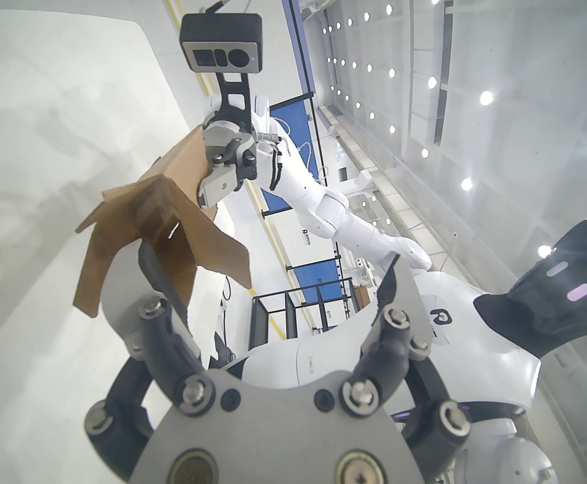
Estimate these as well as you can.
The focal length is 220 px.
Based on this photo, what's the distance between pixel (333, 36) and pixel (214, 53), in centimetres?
The distance is about 771.2 centimetres.
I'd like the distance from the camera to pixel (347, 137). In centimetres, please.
About 637.7 centimetres.
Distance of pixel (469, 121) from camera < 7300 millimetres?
yes
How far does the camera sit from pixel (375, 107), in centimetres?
554.3 centimetres from the camera.
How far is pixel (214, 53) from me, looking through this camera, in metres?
Estimated at 0.175 metres.
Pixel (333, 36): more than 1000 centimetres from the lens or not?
no
